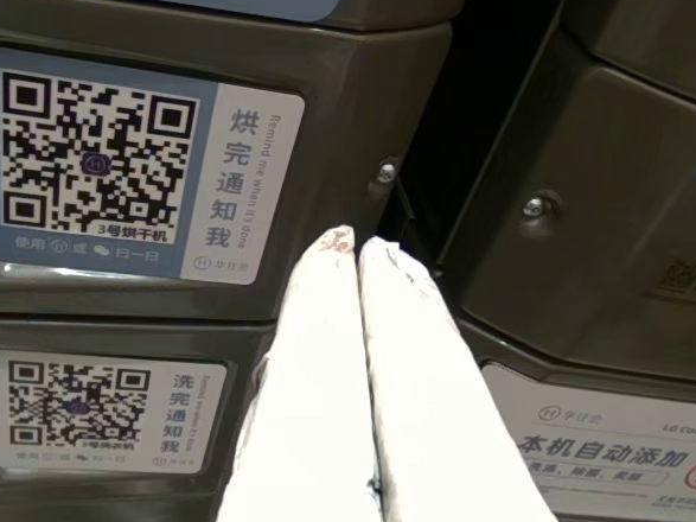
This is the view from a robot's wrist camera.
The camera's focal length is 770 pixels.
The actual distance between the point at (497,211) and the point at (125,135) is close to 16.4 cm.
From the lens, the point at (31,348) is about 30.9 cm away.
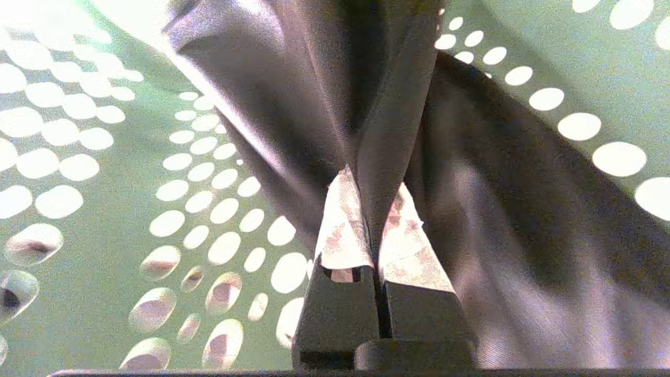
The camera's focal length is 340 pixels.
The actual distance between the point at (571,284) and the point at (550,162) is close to 6.6 cm.
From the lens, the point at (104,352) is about 16.2 cm away.
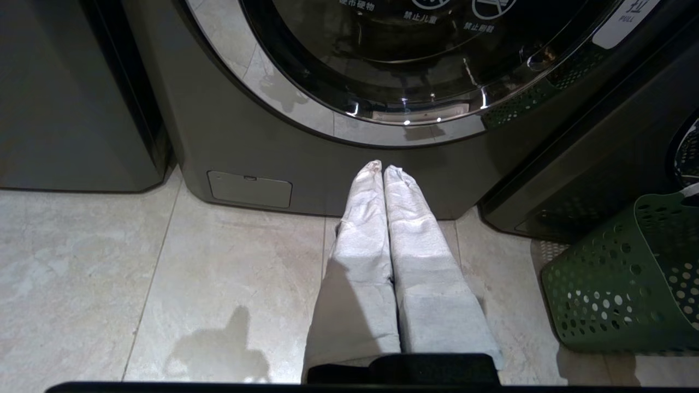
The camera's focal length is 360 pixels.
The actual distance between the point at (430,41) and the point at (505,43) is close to 9.7 cm.
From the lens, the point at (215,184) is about 71.6 cm away.
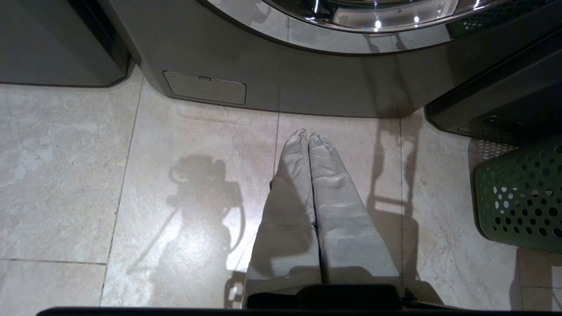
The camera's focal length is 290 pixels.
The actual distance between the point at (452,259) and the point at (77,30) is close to 93.8 cm.
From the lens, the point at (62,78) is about 61.1 cm away.
